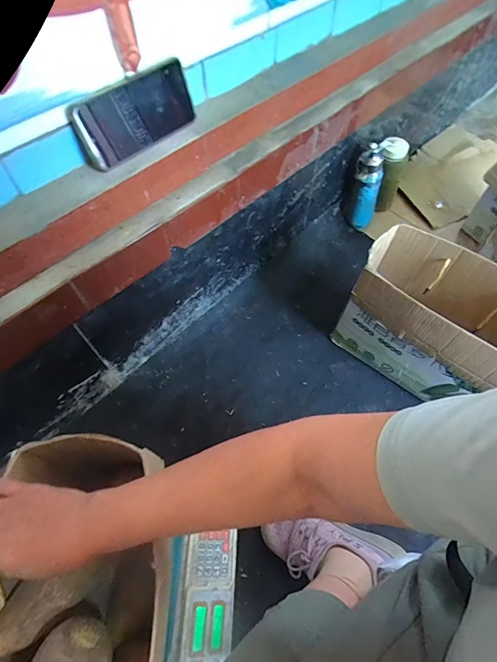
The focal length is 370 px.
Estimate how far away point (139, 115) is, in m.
0.456
